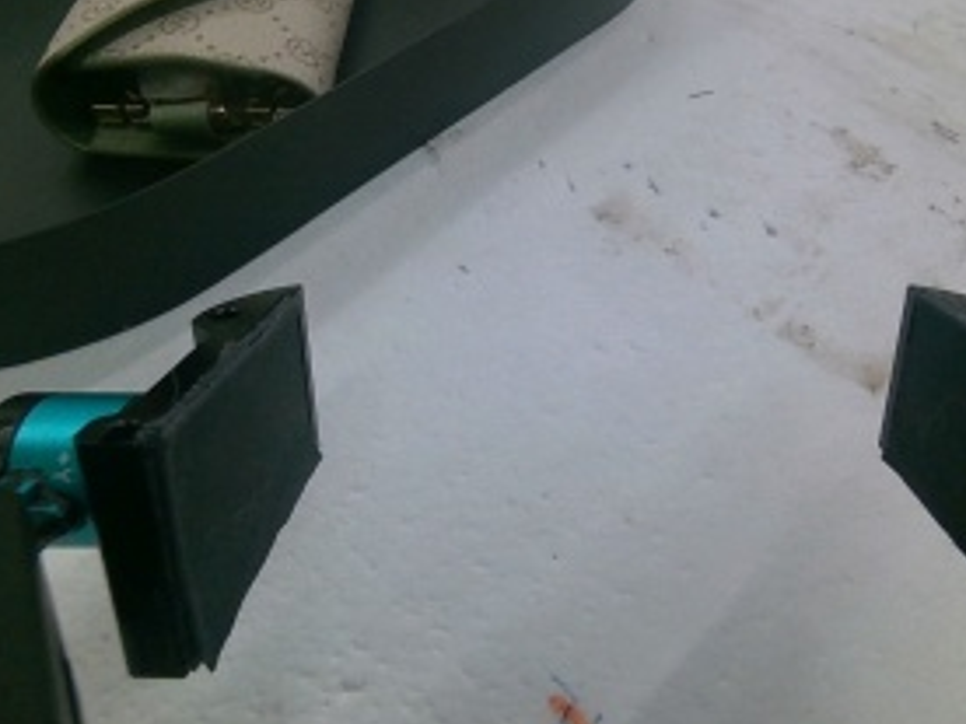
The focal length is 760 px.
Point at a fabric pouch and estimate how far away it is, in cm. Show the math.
Location: (194, 47)
Edge pixels: (61, 29), (344, 29)
Size in the image = 344 - 61 = 283 px
Actual size ≈ 6.3 cm
Depth = focal length · actual size / size in the image = 760 · 6.3 / 283 = 16.9 cm
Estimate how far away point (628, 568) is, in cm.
13.1
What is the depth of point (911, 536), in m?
0.14
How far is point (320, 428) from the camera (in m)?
0.14
